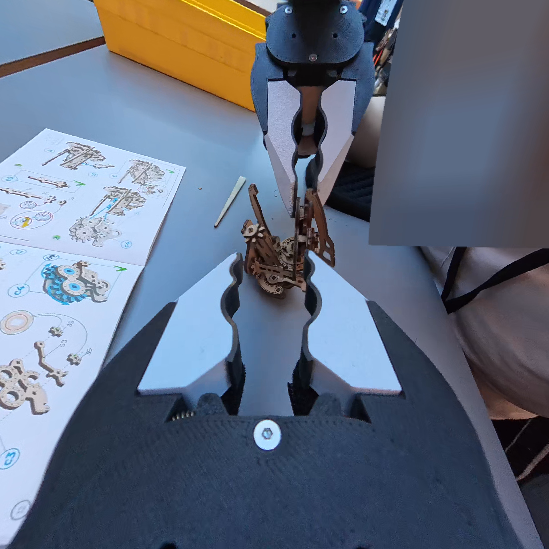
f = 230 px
far object the grey table seen at (148,104) vs the open instruction booklet seen at (74,237)	The grey table.
the loose wooden stick seen at (230,200) depth	27.0 centimetres.
the yellow box seen at (184,39) compared to the point at (383,342), nearer	The point at (383,342).
